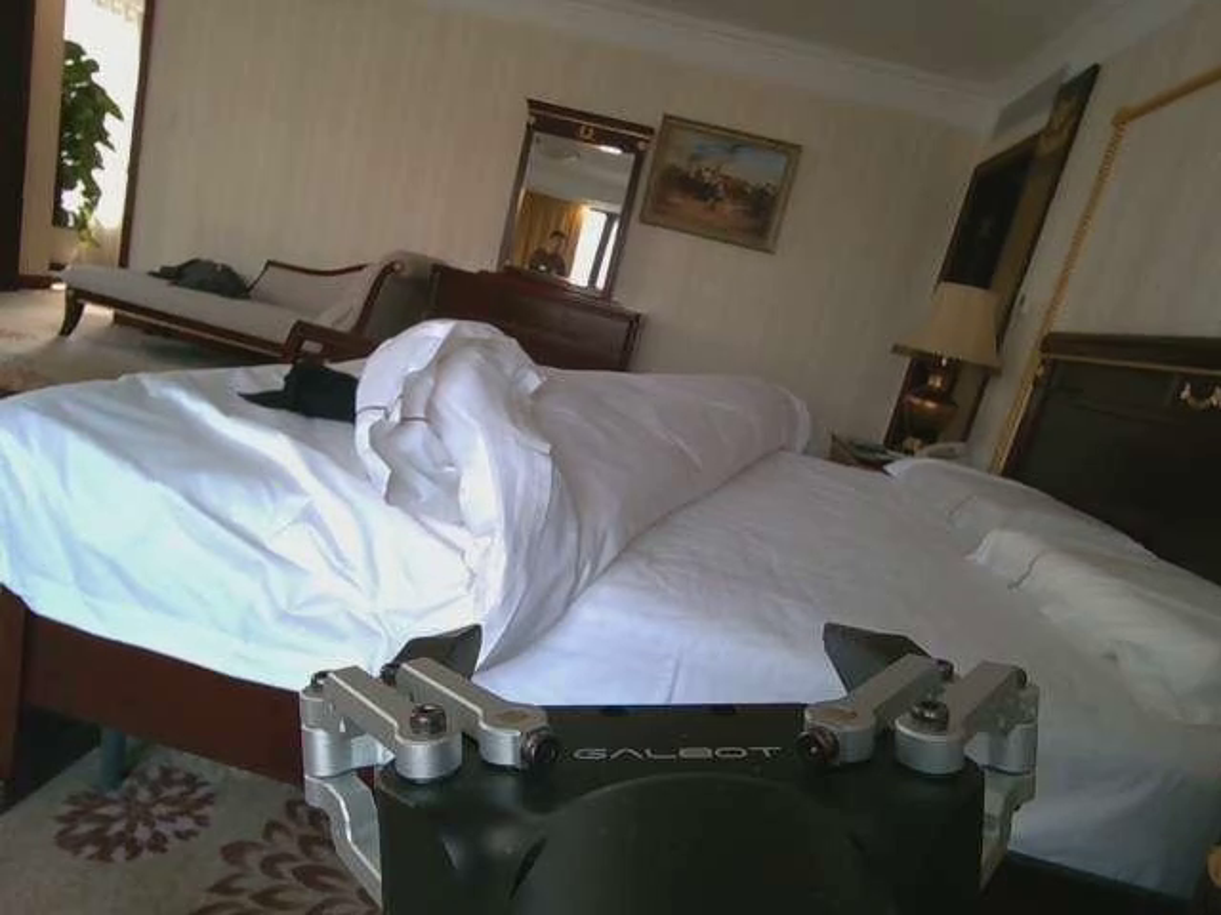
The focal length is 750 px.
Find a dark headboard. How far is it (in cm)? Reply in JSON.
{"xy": [565, 328], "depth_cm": 402.8}
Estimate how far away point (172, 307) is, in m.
3.991
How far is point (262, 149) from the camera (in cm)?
444.8
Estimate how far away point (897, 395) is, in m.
4.349
